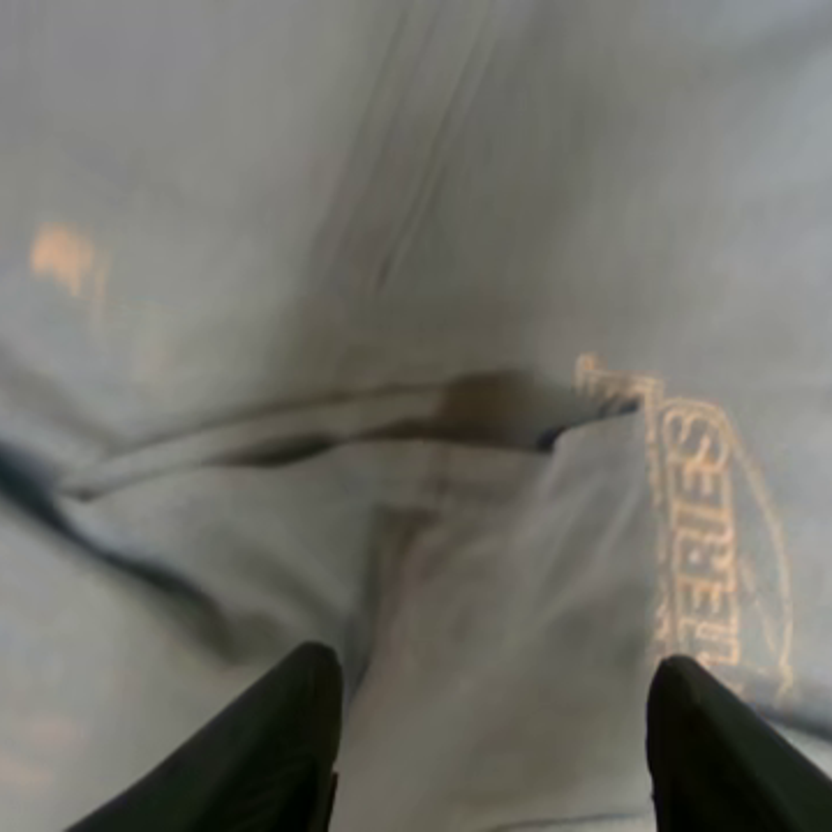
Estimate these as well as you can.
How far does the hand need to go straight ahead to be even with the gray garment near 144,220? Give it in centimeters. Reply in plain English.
Moving straight along its axis, the tool tip reaches the level of the gray garment near 144,220 after 9.5 cm.
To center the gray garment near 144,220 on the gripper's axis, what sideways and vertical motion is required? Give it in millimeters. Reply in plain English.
The sideways and vertical offset from the gripper's axis to the gray garment near 144,220 is 77 mm left and 39 mm up.
